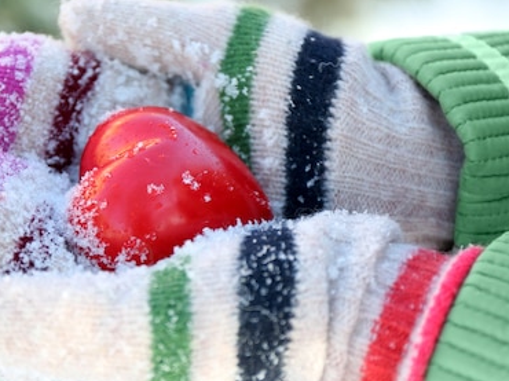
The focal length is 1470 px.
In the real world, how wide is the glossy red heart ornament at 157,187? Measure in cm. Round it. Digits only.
7
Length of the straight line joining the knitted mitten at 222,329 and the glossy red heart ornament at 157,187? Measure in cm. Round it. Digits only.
7
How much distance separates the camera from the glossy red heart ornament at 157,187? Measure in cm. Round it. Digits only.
54
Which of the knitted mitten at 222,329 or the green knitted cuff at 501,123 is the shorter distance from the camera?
knitted mitten
